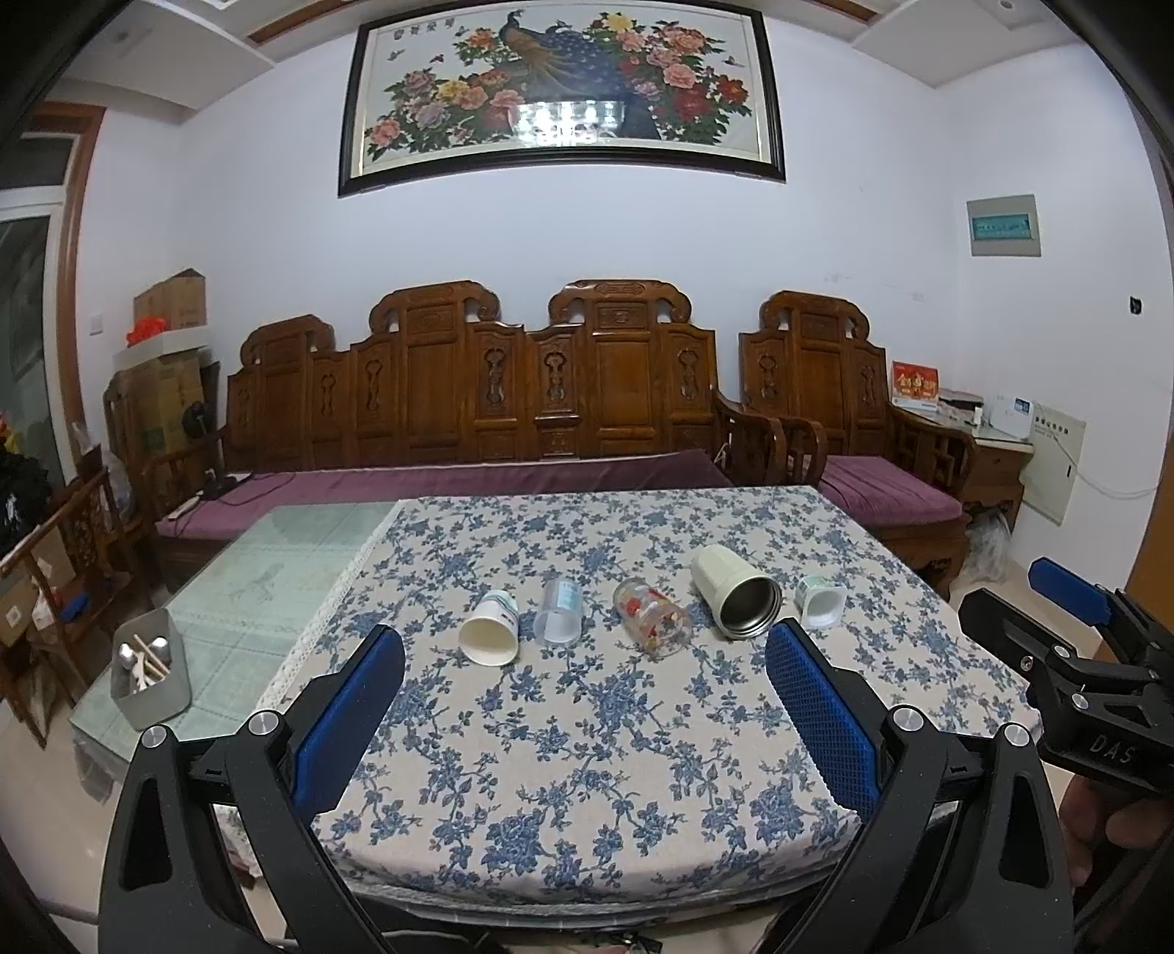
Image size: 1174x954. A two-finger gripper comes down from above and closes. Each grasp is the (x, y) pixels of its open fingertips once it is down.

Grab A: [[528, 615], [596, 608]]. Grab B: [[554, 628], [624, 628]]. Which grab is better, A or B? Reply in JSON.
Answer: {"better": "A", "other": "finger_hits_object"}

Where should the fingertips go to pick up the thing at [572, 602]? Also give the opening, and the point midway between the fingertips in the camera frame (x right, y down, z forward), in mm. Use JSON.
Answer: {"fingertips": [[531, 613], [593, 613]], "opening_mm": 80, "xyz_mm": [-31, 146, 562]}

